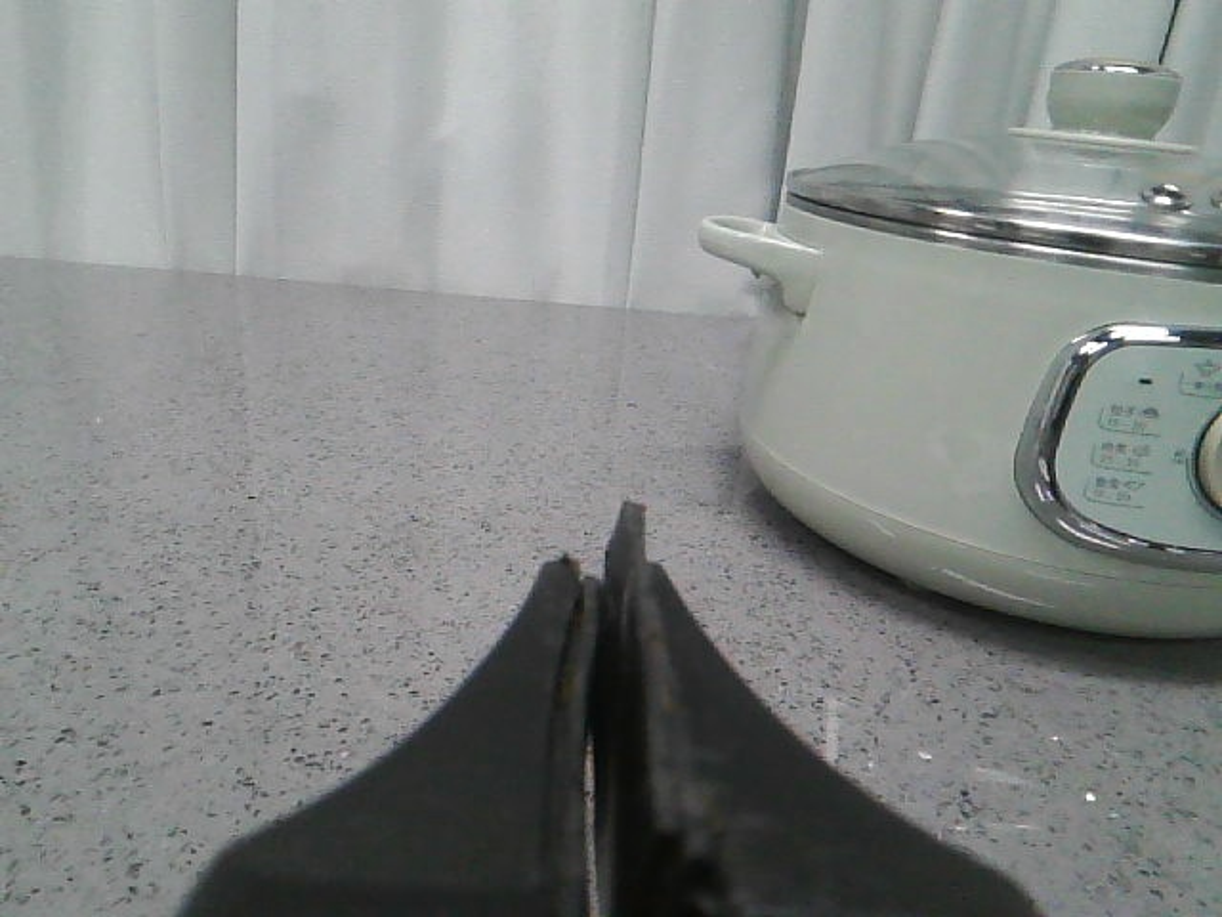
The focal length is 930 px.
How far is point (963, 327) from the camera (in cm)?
30.1
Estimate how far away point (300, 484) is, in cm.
39.5
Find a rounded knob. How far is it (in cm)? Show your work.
Position in the image: (1112, 94)
Edges: (1110, 135), (1116, 61)
Apparent span = √((1116 − 1110)² + (135 − 61)²) = 74 px
True span ≈ 2.6 cm
Depth = focal length × true span ÷ apparent span = 930 × 2.6 ÷ 74 = 32.7 cm
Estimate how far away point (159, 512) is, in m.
0.359
